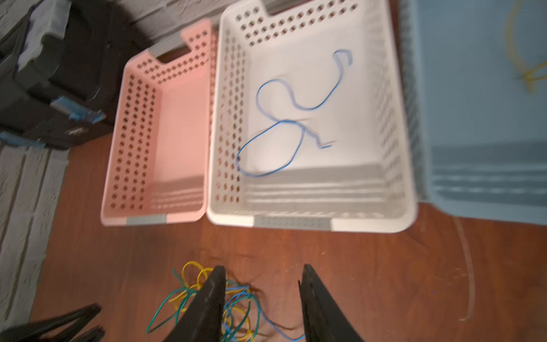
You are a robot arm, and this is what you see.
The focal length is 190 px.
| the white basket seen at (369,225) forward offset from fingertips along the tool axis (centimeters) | 6.5 |
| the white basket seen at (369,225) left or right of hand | right |
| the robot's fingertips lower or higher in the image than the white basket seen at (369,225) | lower |
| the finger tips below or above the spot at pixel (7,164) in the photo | below |
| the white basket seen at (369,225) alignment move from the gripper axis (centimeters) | 9.0 to the right / 2.7 down |
